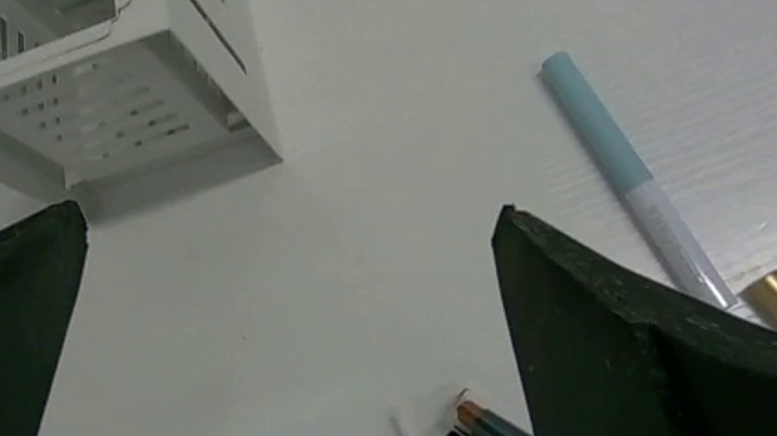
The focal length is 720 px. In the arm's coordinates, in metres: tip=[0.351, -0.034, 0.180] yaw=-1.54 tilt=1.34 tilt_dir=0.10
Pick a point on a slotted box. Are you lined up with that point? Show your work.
Slotted box: at (77, 46)
Spot straight below the gripper: (421, 348)
Gap right in the picture ~ -0.088 m
Gap up in the picture ~ 0.081 m
Picture right, in the arm's axes = (cos(yaw), sin(yaw)) = (cos(-1.54), sin(-1.54)) = (0.031, -1.000)
Picture up, in the arm's axes = (-sin(yaw), cos(yaw)) = (1.000, 0.031)
Move = gap right * picture right + gap up * picture up = -0.088 * (0.031, -1.000) + 0.081 * (1.000, 0.031) = (0.078, 0.091) m
New position = tip + move = (0.351, -0.034) + (0.078, 0.091) = (0.429, 0.057) m
Distance to move = sqrt(0.078**2 + 0.091**2) = 0.120 m
Lined up (within 0.02 m)? 0.120 >= 0.02, so no
